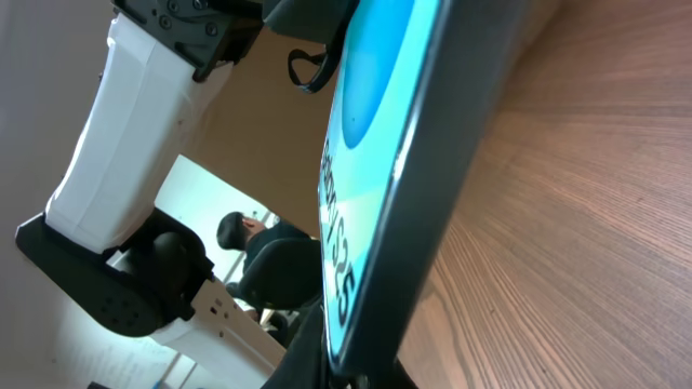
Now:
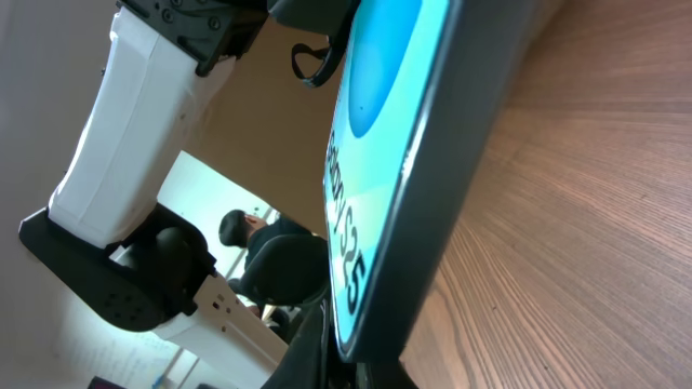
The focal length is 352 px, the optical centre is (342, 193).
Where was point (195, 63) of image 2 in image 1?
[192, 68]
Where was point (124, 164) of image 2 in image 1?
[122, 169]
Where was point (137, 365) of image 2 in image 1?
[135, 370]
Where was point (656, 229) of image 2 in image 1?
[653, 232]
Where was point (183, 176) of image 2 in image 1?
[180, 180]
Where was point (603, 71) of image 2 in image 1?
[599, 75]
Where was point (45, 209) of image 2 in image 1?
[42, 214]
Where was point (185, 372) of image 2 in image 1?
[183, 377]
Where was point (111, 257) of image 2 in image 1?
[108, 262]
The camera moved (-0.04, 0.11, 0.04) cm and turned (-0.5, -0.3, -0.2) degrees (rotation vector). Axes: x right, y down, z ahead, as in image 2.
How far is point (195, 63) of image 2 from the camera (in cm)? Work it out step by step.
In image 1: (192, 68)
Lens distortion: small
With the camera's turn undone = (192, 68) rotated by (0.5, 0.3, 0.2) degrees = (194, 64)
Shift in x = 194 - 195 = -1 px, too small to triangulate
Depth by eye ≈ 21.2 cm
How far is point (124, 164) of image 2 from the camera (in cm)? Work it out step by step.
In image 1: (122, 169)
Lens distortion: small
With the camera's turn undone = (122, 169) rotated by (0.5, 0.3, 0.2) degrees = (125, 165)
Shift in x = 125 - 124 = 1 px, too small to triangulate
Depth by eye ≈ 24.6 cm
